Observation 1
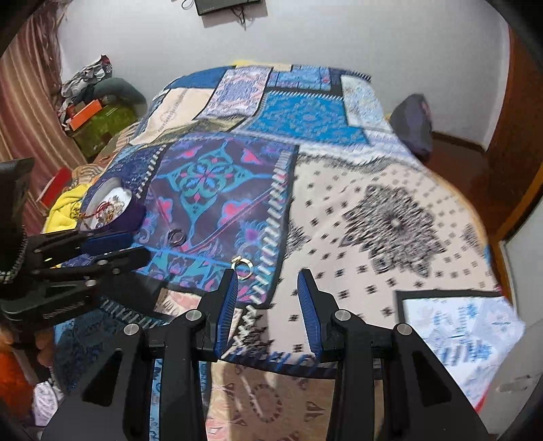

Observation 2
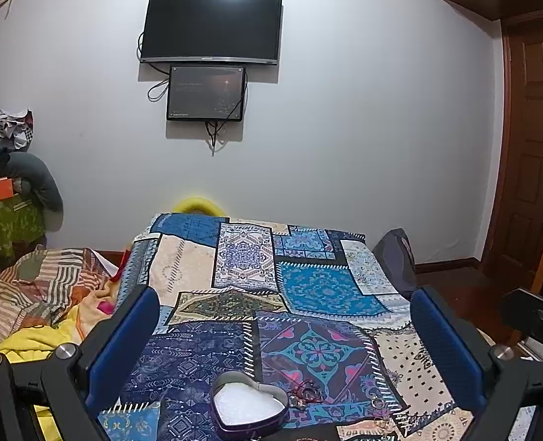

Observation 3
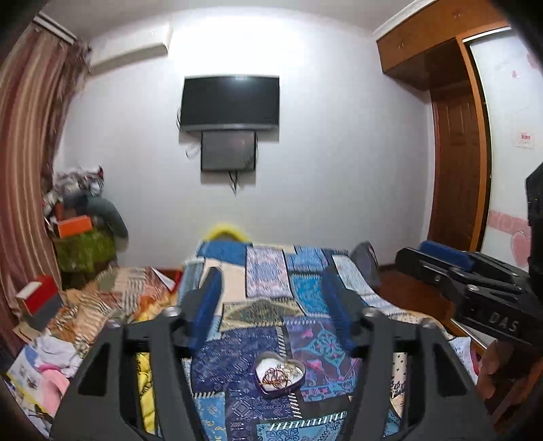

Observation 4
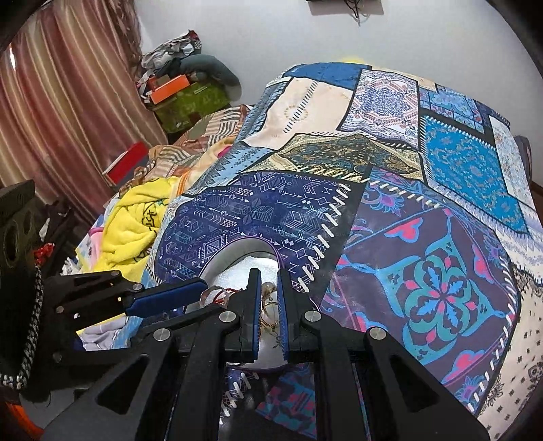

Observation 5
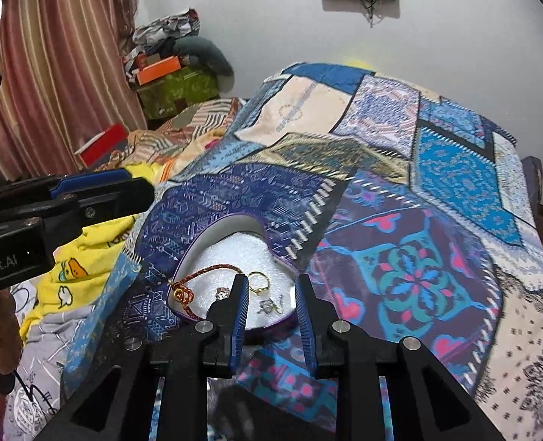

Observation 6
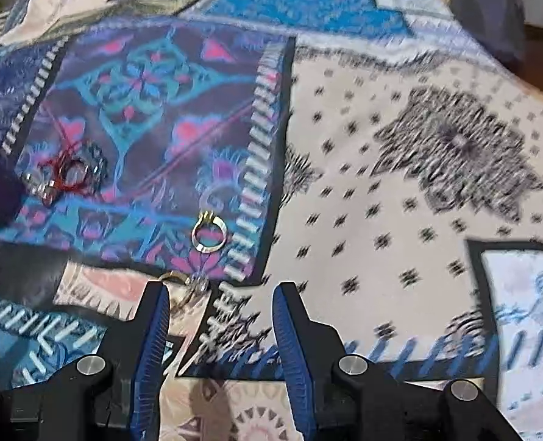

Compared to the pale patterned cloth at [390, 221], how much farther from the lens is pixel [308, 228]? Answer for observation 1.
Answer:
approximately 0.043 metres
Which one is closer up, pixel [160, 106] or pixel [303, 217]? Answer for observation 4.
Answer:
pixel [303, 217]
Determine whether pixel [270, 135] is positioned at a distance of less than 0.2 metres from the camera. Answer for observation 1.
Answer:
no
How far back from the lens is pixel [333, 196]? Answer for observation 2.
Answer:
approximately 1.724 metres
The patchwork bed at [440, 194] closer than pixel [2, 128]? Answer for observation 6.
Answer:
yes
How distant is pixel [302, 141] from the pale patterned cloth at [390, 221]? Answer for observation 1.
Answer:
approximately 0.247 metres
